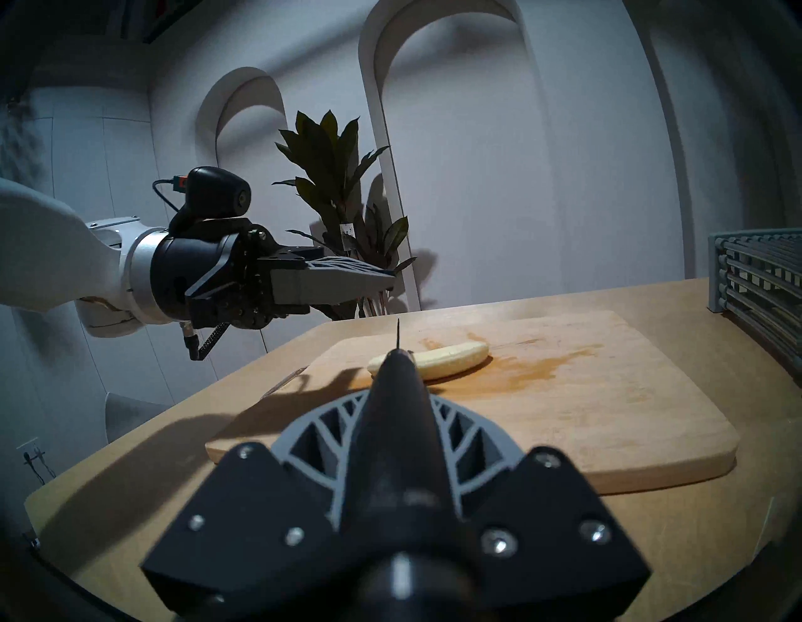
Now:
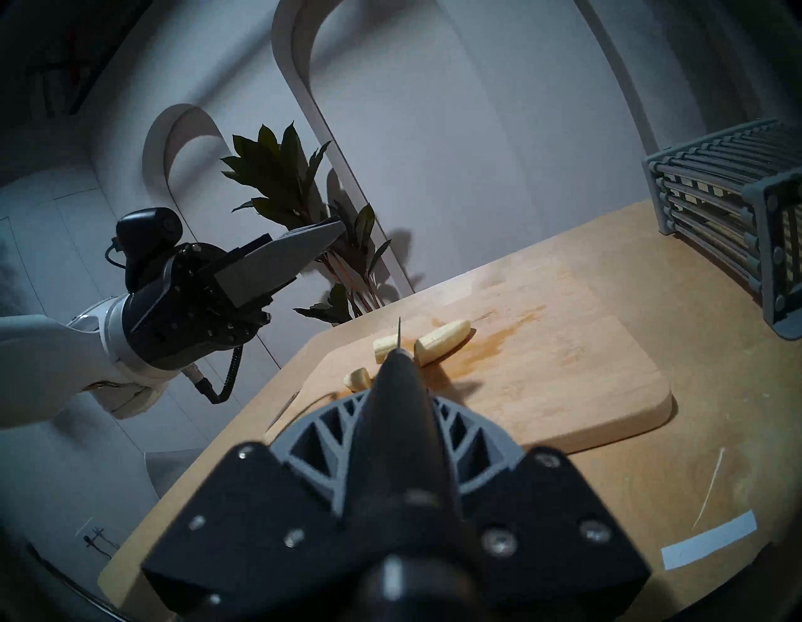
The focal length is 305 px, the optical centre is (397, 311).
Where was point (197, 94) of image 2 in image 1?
[273, 63]
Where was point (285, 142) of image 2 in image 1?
[345, 134]
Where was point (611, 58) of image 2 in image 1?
[674, 146]
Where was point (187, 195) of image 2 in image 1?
[231, 157]
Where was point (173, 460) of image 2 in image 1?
[134, 408]
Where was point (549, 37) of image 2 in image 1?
[622, 109]
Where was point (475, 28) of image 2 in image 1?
[555, 82]
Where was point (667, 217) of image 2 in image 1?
[720, 295]
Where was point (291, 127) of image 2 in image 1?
[355, 122]
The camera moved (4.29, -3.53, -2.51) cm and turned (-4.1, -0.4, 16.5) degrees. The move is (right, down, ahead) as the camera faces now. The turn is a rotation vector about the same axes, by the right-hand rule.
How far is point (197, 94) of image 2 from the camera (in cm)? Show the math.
Same point in image 1: (273, 63)
Lens distortion: too large to triangulate
Estimated depth ≈ 145.3 cm
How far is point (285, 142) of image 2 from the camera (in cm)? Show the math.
Same point in image 1: (345, 134)
Lens distortion: too large to triangulate
Estimated depth ≈ 121.9 cm
